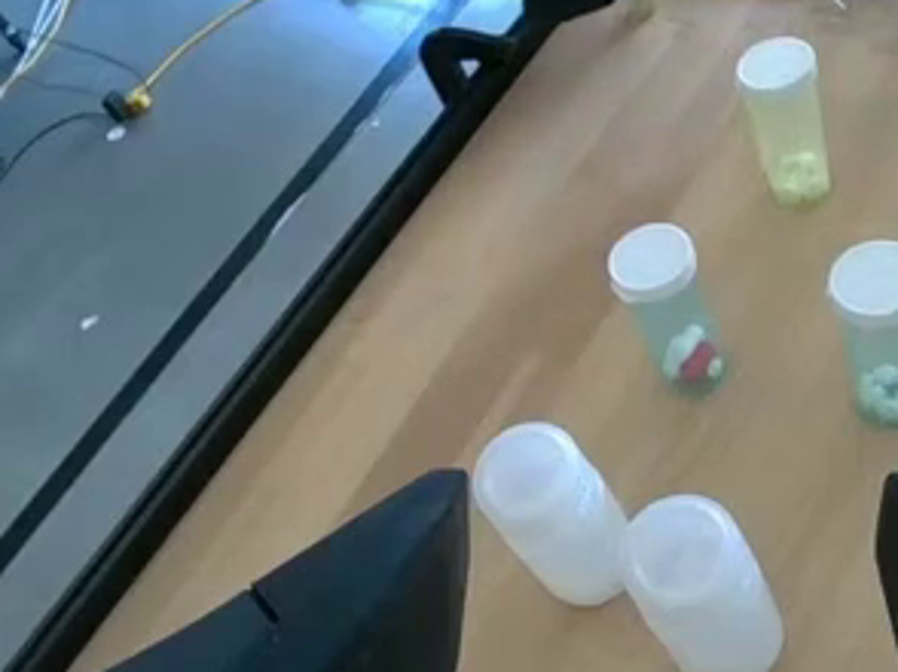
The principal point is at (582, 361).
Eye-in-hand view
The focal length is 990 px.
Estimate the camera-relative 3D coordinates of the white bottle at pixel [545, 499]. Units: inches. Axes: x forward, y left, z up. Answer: (10.5, 0.4, -1.5)
